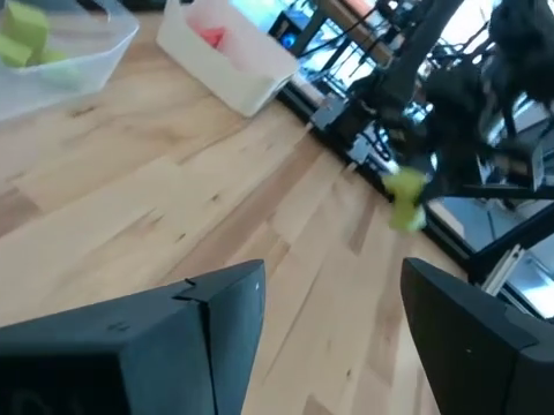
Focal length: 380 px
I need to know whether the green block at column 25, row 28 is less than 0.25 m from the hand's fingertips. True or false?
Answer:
false
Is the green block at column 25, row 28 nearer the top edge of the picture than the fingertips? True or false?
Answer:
true
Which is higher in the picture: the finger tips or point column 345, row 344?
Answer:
the finger tips
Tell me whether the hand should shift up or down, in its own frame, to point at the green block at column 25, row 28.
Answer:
up
